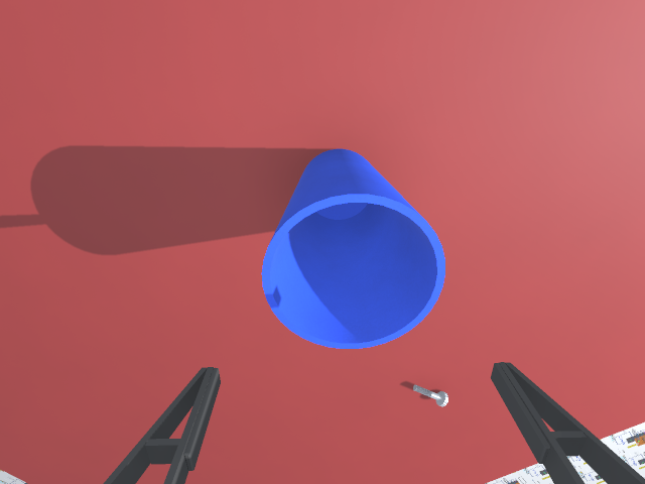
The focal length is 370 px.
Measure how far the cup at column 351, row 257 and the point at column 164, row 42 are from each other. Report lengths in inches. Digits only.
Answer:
5.9
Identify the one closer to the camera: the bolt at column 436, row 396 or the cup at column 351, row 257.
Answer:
cup
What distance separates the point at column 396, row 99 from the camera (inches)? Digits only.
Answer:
8.1
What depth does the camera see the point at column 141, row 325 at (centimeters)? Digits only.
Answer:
27.7
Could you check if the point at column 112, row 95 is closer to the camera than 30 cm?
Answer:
yes
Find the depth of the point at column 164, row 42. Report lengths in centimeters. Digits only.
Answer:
19.1
